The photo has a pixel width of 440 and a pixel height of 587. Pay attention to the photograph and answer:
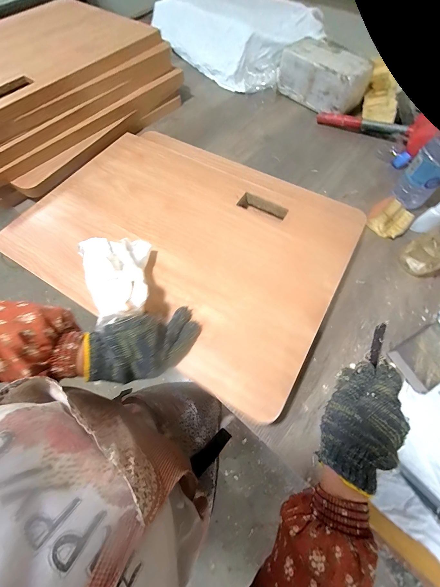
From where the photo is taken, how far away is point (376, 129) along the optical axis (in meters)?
0.602

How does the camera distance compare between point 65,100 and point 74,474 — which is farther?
point 65,100

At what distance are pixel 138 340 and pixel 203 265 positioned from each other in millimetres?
173

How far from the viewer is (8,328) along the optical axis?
25.5 cm

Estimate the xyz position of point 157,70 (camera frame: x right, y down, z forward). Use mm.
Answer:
(-159, -566, 608)

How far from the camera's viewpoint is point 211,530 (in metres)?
0.923

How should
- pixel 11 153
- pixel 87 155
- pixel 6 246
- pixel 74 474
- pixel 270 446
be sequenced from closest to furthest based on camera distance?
pixel 74 474, pixel 270 446, pixel 6 246, pixel 11 153, pixel 87 155

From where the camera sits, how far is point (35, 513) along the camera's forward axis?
0.161 meters

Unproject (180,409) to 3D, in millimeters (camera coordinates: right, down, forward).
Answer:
(-86, 255, 525)

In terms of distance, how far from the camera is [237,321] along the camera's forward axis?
1.218 ft

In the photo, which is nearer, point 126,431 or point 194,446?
point 126,431

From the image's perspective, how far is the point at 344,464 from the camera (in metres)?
0.240

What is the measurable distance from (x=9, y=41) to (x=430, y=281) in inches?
41.17

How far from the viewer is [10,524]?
0.148m

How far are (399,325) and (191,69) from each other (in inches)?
38.11

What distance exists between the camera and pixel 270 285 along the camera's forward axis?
0.390 meters

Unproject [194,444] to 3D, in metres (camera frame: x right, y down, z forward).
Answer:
(-0.051, 0.307, 0.486)

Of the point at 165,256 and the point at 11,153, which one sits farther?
the point at 11,153

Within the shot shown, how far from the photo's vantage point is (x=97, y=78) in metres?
0.533

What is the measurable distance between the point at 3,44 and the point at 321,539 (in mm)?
1052

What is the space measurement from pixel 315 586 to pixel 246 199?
1.753ft

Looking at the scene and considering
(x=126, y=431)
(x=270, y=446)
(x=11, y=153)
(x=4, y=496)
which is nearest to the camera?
(x=4, y=496)

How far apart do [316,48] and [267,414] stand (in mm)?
882
